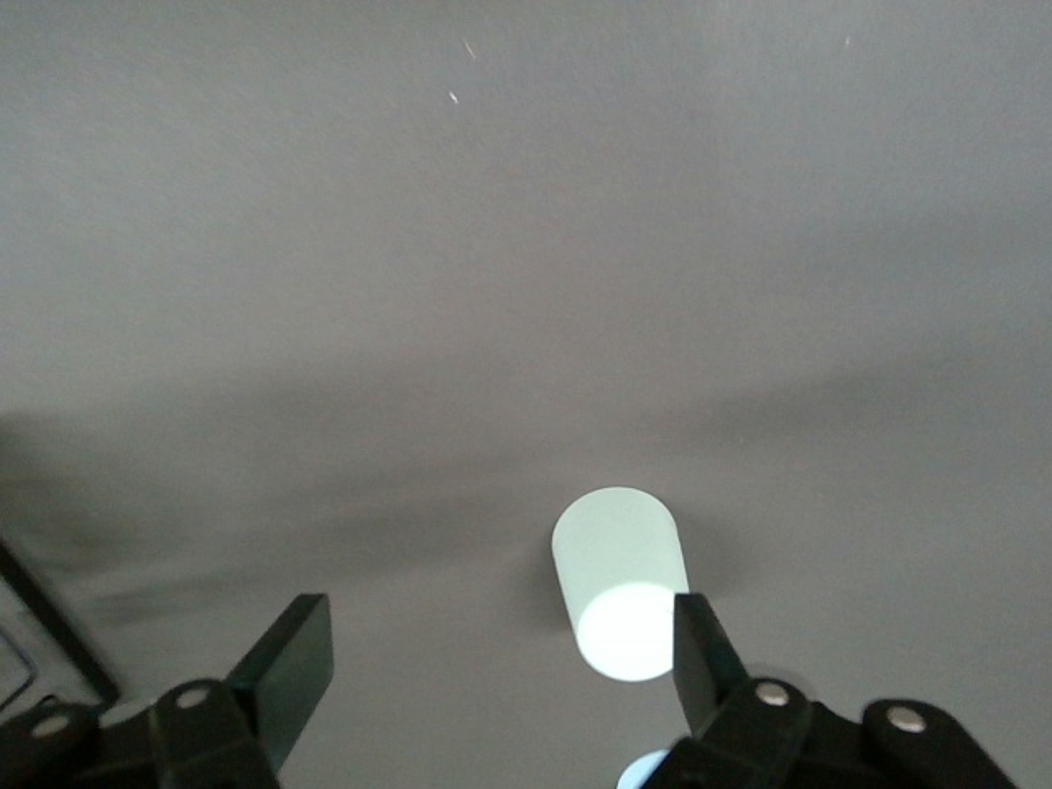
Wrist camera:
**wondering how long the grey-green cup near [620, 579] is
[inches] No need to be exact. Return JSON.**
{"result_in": 4}

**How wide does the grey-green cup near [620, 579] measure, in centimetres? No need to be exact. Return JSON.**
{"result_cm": 6}

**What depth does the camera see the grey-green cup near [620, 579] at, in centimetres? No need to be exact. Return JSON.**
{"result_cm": 29}

